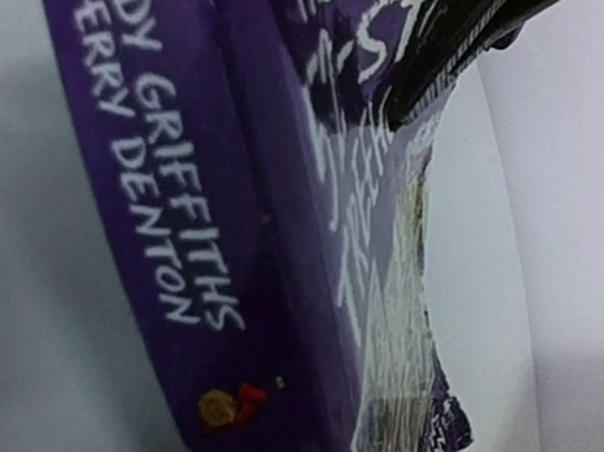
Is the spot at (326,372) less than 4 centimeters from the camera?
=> no
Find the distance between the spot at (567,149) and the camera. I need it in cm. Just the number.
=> 50.0
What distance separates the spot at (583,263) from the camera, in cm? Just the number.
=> 48.8
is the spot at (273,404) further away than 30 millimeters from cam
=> yes
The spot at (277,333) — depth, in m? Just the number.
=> 0.061
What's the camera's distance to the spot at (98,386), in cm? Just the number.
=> 10.5
